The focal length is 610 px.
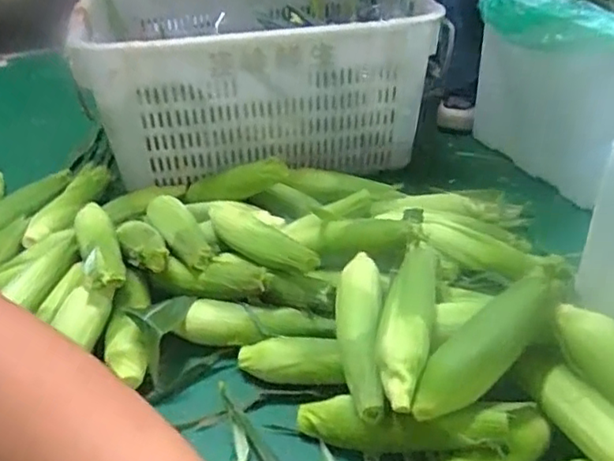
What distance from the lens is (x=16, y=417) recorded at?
11.55 inches

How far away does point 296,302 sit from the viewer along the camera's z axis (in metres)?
0.793

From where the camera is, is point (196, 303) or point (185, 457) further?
point (196, 303)

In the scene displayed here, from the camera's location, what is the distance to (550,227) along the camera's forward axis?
100.3cm

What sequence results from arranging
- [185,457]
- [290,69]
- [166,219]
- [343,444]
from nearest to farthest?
1. [185,457]
2. [343,444]
3. [166,219]
4. [290,69]

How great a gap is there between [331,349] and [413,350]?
130mm

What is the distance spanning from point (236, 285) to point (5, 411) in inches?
19.56

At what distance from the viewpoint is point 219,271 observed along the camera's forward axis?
0.804m

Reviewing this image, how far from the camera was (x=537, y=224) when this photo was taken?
1.016 meters

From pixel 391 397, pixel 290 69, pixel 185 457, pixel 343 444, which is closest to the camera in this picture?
pixel 185 457

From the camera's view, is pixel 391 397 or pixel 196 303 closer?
pixel 391 397

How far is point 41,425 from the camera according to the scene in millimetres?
294

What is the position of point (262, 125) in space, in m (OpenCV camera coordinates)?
(-0.075, -0.178, 1.035)

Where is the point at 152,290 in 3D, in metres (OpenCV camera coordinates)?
(-0.213, 0.082, 0.853)

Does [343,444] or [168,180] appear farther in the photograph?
[168,180]

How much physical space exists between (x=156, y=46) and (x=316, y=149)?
321 millimetres

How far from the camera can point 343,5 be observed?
1321mm

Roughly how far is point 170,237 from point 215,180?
187 millimetres

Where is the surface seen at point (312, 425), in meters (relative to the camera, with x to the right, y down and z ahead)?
(0.007, 0.214, 0.674)

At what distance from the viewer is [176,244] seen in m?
0.844

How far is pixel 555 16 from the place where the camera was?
943 millimetres

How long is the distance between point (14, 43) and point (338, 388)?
143.5 centimetres

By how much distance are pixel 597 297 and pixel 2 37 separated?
5.195 feet
